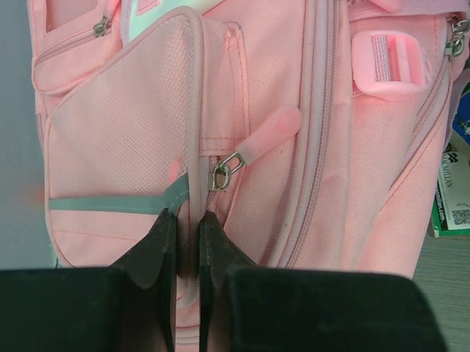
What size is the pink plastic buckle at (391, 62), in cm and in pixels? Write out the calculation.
Actual size ≈ 3.3 cm
Endpoints: (391, 31), (391, 100)
Size in pixels = 100 - 31 = 69 px
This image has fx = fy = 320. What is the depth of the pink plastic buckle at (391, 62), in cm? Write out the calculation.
Distance = focal length × actual size / size in pixels = 320 × 3.3 / 69 = 15.3 cm
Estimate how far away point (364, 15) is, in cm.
15.4
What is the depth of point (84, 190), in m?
0.170
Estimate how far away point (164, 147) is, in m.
0.134
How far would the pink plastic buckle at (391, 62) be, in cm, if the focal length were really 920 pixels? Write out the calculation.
Distance = focal length × actual size / size in pixels = 920 × 3.3 / 69 = 44.0 cm
